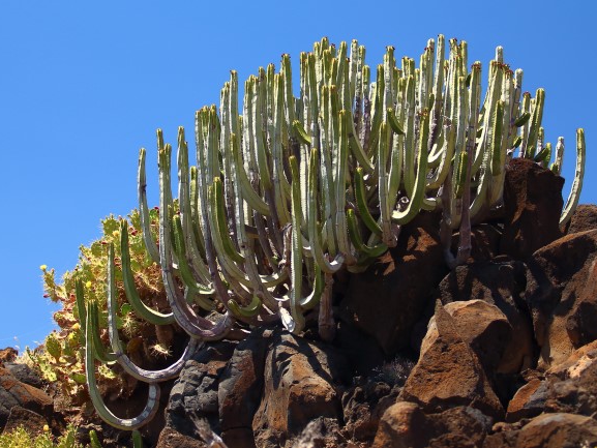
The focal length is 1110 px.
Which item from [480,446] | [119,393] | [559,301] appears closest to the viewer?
[480,446]

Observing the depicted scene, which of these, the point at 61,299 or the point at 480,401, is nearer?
the point at 480,401

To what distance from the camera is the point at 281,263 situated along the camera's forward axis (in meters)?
9.14

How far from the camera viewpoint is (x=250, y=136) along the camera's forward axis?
929cm

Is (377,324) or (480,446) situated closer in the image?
(480,446)

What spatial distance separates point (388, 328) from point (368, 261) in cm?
57

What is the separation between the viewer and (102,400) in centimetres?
982

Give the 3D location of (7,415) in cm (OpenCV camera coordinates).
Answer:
(-274, 180, 1046)

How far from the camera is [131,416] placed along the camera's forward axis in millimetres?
10327

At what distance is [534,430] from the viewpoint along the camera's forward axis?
20.7ft

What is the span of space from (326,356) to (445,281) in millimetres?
1099

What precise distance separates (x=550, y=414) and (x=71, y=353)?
5.64 meters

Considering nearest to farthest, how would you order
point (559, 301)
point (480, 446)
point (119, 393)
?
point (480, 446), point (559, 301), point (119, 393)

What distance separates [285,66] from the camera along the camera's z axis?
9.30 metres

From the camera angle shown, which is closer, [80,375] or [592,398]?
[592,398]

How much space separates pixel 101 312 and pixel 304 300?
9.54ft

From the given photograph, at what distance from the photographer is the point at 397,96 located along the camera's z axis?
9107 millimetres

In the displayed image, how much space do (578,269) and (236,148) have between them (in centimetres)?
282

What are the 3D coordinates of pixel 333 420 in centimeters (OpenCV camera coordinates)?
(25, 142, 798)

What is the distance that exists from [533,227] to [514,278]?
82 cm

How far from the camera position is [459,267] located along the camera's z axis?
28.4 feet

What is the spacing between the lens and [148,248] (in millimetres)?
9847

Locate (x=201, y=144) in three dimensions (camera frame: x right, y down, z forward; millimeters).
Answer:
(-824, -675, 9395)
